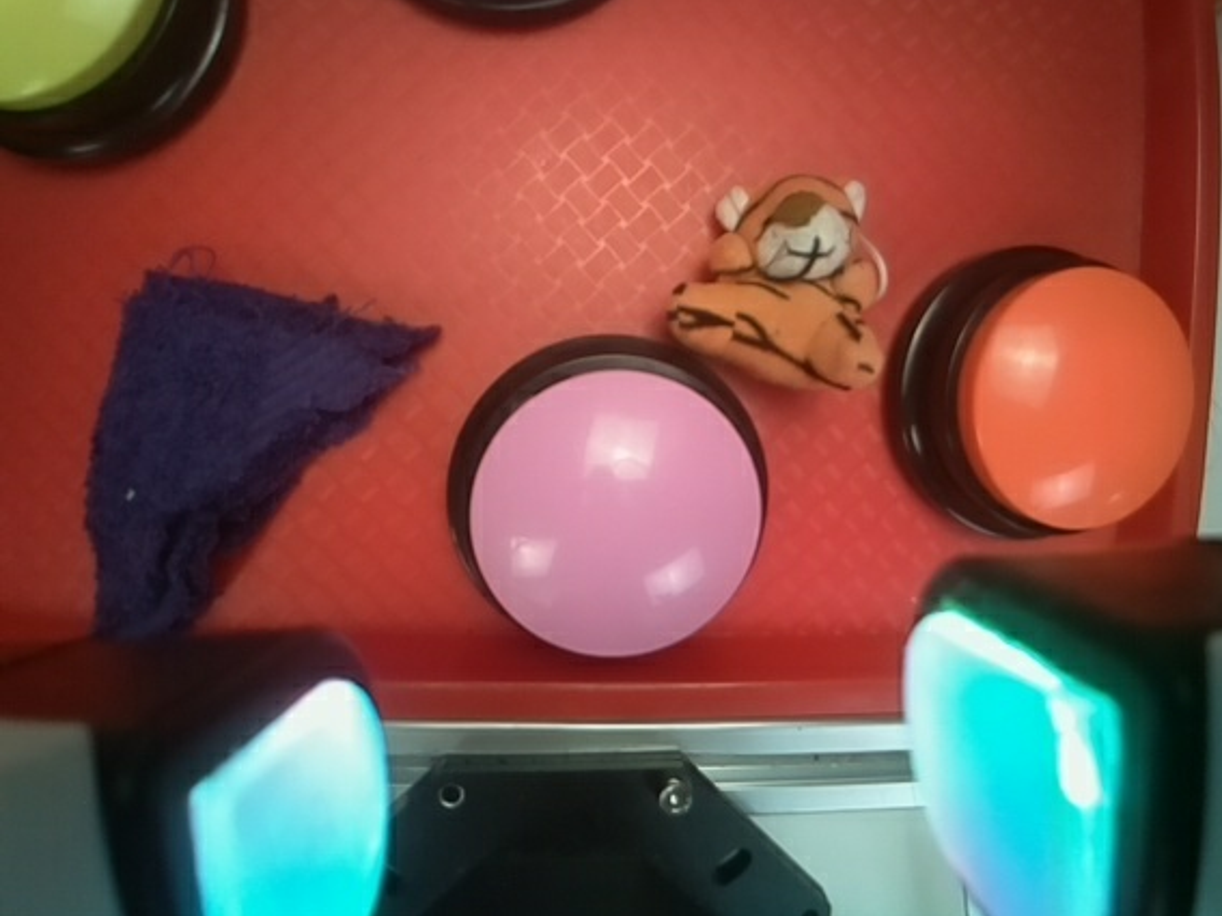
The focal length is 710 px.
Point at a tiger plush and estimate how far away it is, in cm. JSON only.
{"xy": [779, 311], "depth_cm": 17.7}
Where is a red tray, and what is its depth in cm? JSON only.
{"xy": [994, 57], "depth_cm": 21.0}
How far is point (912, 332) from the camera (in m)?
0.201
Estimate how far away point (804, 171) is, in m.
0.203
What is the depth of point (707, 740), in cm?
19.7
